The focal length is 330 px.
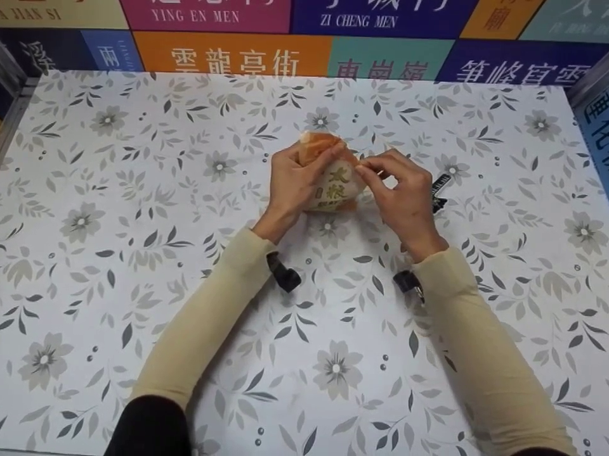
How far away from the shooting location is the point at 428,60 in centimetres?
69.9

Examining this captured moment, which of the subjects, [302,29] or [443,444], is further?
[302,29]

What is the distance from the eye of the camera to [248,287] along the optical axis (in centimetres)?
42.5

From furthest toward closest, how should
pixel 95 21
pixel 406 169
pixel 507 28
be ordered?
pixel 507 28 > pixel 95 21 > pixel 406 169

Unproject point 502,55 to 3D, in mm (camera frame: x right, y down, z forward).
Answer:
(369, -327, 695)

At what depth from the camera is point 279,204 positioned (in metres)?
0.442

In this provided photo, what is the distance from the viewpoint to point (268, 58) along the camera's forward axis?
672 millimetres

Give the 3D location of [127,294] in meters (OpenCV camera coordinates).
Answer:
(-0.272, 0.103, 0.483)

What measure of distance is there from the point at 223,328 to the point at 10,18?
69.8cm

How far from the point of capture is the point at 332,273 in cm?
53.7

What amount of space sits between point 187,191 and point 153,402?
1.117 ft

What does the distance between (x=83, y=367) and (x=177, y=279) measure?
177 mm

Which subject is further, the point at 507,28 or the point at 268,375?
the point at 507,28

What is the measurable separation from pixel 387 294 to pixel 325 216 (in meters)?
0.158

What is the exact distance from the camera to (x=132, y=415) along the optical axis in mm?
355

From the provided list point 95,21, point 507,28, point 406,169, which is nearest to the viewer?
point 406,169

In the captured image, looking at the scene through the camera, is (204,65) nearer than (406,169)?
No

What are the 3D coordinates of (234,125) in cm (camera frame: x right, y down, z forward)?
(-13.7, -19.8, 64.0)

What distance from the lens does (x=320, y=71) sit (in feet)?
2.289

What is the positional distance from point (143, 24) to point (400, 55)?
49.6cm

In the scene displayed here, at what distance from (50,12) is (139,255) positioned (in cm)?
48.4

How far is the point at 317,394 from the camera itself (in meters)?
0.461

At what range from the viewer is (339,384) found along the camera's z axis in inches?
18.55
